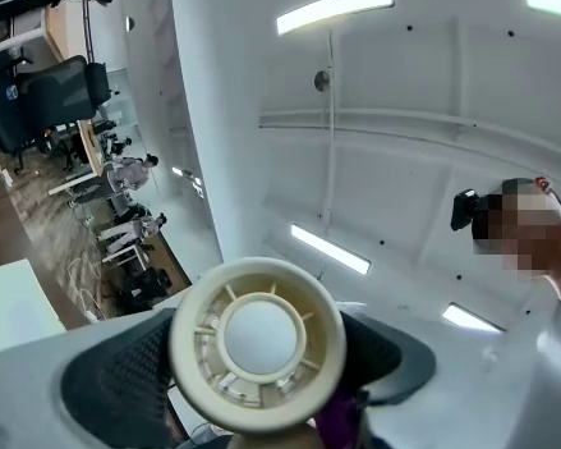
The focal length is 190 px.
Question: Please report the distance between the lens and pixel (165, 91).
Answer: About 3.98 metres from the camera.

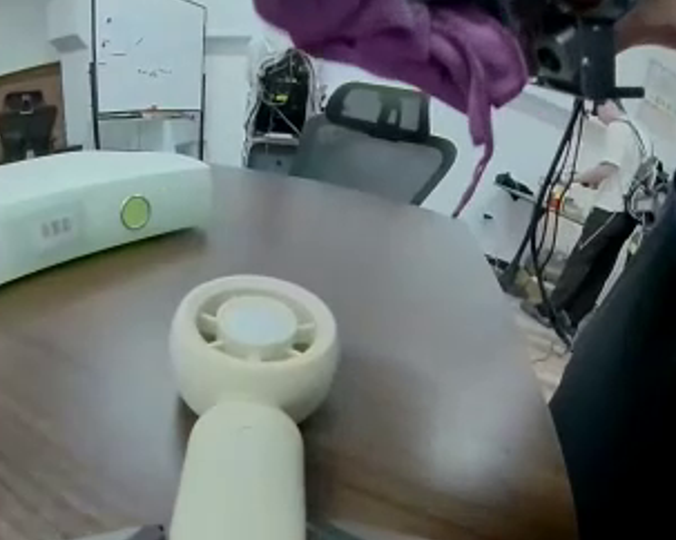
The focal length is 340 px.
Question: Please report the distance between the lens and pixel (282, 489).
Answer: About 0.08 metres from the camera.

